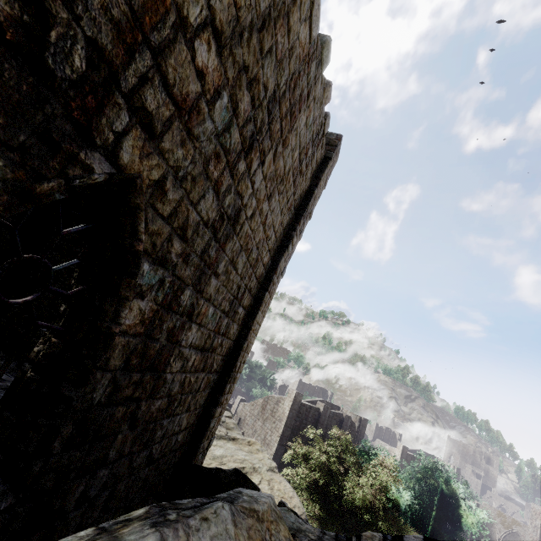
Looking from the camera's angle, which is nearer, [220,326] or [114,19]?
[114,19]

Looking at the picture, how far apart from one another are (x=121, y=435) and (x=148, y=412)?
569 mm

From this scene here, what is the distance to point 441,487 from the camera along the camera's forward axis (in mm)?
31750

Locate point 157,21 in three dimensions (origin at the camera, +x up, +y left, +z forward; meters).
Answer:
(2.10, 0.95, 2.29)

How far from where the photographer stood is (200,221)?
13.5 ft

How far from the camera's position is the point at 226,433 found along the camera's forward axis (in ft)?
41.6

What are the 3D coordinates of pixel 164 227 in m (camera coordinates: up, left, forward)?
(0.54, 1.33, 3.39)

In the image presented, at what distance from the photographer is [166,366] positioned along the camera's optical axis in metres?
4.67

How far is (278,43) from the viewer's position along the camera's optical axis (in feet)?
14.0

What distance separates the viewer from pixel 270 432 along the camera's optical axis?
3291 centimetres

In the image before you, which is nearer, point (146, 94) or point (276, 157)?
point (146, 94)

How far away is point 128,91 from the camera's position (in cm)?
228

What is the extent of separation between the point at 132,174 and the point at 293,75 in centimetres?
429

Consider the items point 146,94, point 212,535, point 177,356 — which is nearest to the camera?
point 212,535

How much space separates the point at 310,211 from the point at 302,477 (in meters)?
20.6

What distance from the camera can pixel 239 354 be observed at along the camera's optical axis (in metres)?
8.12

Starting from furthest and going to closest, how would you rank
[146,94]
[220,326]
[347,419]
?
[347,419] > [220,326] > [146,94]

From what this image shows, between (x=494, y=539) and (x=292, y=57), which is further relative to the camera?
(x=494, y=539)

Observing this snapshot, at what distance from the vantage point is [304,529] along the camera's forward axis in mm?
2480

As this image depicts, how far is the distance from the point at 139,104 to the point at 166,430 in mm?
5841

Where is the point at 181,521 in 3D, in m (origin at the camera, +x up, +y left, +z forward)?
(-1.45, 0.52, 1.57)

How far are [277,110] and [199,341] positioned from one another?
4845mm

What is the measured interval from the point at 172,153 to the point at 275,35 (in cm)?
275
